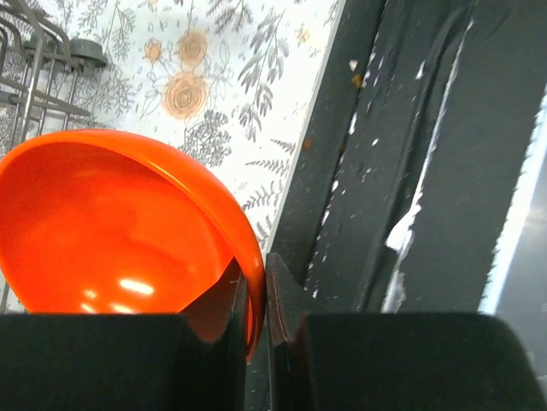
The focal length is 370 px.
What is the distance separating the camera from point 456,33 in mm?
262

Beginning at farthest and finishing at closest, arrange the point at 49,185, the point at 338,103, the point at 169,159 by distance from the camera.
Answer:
the point at 338,103 > the point at 49,185 > the point at 169,159

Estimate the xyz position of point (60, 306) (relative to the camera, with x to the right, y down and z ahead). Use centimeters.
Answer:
(-9.5, 4.5, 16.0)

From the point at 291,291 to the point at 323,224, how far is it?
18.6 centimetres

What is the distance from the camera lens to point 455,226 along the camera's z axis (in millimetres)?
255

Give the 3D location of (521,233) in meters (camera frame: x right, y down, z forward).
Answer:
(0.165, 0.019, 0.246)

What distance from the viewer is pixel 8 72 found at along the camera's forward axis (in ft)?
1.207

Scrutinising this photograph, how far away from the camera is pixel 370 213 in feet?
0.893

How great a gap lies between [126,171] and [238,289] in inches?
3.14

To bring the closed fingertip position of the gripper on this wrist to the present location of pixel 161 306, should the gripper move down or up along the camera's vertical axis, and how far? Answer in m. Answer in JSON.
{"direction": "down", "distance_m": 0.027}

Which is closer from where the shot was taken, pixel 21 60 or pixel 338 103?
pixel 338 103

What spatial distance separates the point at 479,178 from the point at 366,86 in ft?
0.339

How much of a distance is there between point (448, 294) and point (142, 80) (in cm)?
30.4

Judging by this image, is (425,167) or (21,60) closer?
(425,167)

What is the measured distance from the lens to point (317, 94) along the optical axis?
28.8 cm

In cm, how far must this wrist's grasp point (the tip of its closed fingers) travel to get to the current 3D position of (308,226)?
14.1

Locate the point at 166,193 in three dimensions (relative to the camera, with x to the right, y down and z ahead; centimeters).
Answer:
(-4.6, -0.5, 15.5)

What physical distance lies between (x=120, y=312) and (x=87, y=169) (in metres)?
0.072

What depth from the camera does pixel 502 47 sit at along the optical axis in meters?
0.253

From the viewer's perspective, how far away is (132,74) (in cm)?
33.0

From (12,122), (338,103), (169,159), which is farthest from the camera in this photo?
(12,122)

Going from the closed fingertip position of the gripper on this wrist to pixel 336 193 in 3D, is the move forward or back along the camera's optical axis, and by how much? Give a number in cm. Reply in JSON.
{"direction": "forward", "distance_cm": 13.0}

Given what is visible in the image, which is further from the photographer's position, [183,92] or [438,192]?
[183,92]

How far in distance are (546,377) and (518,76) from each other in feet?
0.652

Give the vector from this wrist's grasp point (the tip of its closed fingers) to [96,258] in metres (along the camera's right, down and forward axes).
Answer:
(-0.077, 0.004, 0.018)

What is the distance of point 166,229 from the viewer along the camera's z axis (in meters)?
0.164

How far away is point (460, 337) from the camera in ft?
0.109
